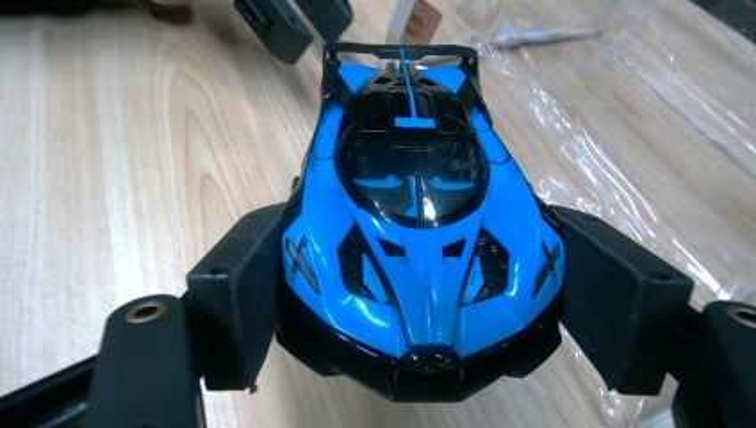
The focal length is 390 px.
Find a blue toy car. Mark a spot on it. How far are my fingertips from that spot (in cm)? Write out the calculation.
Where the fingertips would meet: at (408, 236), depth ≈ 11.2 cm
Blue toy car: at (423, 246), depth ≈ 7.8 cm
Ahead = object depth - fingertip depth = 7.8 - 11.2 = -3.4 cm
Right of the fingertips ≈ 0.0 cm
Down from the fingertips ≈ 0.0 cm
Straight-line distance = sqrt(ahead^2 + right^2 + down^2) = sqrt((-3.4)^2 + 0.0^2 + 0.0^2) = 3.4 cm
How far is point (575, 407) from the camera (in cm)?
15.8
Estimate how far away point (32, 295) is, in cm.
15.8
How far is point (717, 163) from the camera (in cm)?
25.2
